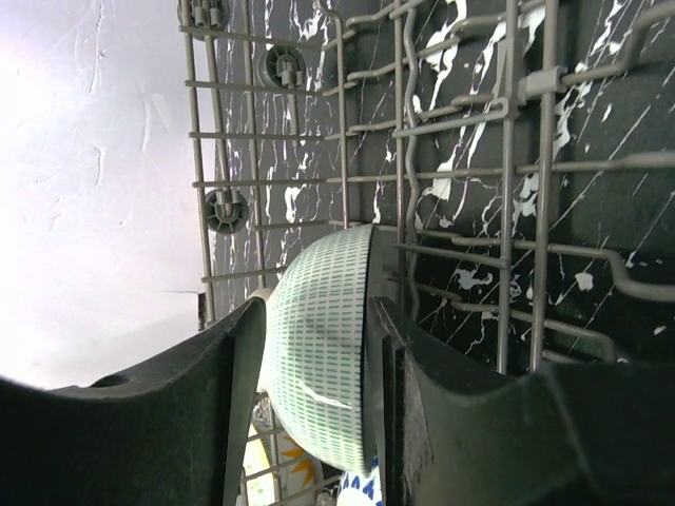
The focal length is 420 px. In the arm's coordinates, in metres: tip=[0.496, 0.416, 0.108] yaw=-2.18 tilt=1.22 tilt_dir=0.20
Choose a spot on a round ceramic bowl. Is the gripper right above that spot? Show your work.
Round ceramic bowl: at (312, 361)
Spot straight below the gripper: (338, 300)
Gap right in the picture ≈ 0.001 m
Gap up in the picture ≈ -0.021 m
Picture right, in the arm's axes = (cos(yaw), sin(yaw)) = (cos(-2.18), sin(-2.18)) = (-0.572, -0.820)
Picture up, in the arm's axes = (-sin(yaw), cos(yaw)) = (0.820, -0.572)
Move = gap right * picture right + gap up * picture up = 0.001 * (-0.572, -0.820) + (-0.021) * (0.820, -0.572) = (-0.018, 0.011) m
Goal = tip + move = (0.496, 0.416) + (-0.018, 0.011) = (0.478, 0.427) m
Length of the move = sqrt((-0.018)^2 + 0.011^2) = 0.021 m
Lined up (within 0.02 m)? 0.021 >= 0.02, so no
